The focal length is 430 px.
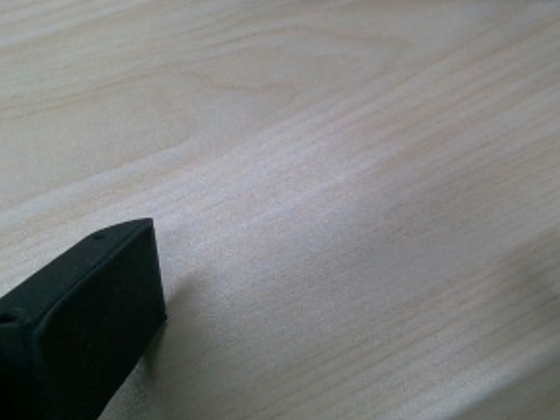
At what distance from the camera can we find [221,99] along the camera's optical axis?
18.6 centimetres

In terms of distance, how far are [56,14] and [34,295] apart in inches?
7.51

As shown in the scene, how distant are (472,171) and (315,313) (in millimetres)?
81

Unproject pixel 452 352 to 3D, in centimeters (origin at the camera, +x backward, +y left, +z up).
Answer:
(-13.2, -5.6, -4.6)

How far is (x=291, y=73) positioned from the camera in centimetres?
18.9

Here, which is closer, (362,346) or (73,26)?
(362,346)

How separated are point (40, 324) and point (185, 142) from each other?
0.12 m

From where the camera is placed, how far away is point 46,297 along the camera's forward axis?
7.2cm

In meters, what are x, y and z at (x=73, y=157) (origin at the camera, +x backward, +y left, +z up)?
(-0.178, 0.080, 0.020)

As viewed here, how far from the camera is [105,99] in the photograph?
0.19 m

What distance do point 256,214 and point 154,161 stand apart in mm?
47

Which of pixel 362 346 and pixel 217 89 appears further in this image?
pixel 217 89

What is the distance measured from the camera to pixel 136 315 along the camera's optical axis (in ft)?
0.31

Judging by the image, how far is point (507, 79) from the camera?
7.05 inches

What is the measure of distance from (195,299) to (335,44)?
131mm

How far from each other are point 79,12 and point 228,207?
0.432 feet

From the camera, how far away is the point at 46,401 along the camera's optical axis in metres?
0.07

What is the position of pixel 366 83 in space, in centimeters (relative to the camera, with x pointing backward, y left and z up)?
(-18.4, -3.8, 5.5)

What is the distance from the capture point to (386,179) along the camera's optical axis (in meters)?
0.16

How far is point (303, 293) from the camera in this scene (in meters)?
0.15
